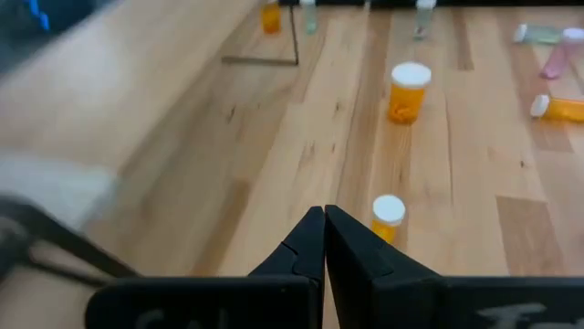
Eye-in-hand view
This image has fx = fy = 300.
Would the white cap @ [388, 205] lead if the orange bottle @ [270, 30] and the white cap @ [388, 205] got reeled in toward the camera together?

yes

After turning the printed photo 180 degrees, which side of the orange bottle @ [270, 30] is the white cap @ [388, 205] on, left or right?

left

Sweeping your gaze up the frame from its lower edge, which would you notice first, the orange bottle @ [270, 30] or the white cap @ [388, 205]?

the white cap

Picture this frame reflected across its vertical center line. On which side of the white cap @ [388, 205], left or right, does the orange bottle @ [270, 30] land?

right

